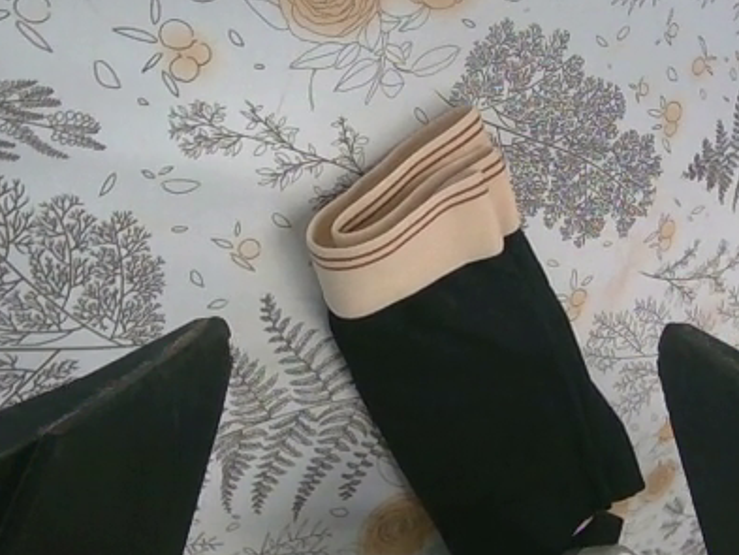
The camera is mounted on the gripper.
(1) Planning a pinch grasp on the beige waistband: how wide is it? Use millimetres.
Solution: Approx. 45 millimeters.
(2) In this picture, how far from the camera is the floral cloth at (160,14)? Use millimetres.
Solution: Approx. 208 millimeters.
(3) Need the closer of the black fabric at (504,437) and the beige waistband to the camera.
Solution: The beige waistband.
